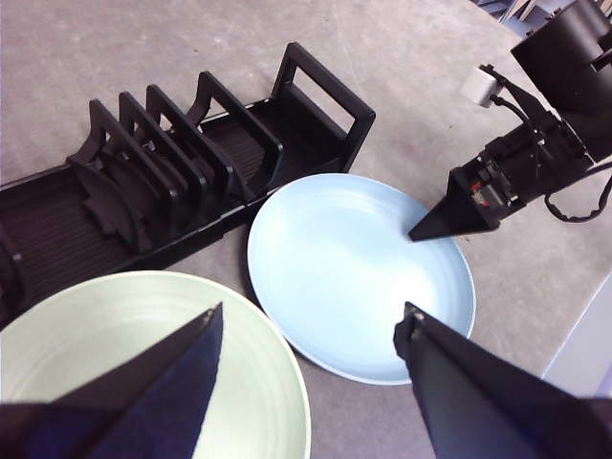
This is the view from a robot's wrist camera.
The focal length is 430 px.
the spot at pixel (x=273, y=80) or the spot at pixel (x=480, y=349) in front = spot at pixel (x=480, y=349)
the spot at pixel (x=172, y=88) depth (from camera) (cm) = 46.0
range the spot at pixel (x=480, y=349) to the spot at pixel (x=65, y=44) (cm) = 52.7
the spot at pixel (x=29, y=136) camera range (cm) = 38.0
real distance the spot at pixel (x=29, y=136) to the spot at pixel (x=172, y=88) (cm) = 14.4
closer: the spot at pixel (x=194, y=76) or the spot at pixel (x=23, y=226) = spot at pixel (x=23, y=226)
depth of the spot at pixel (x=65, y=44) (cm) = 46.2
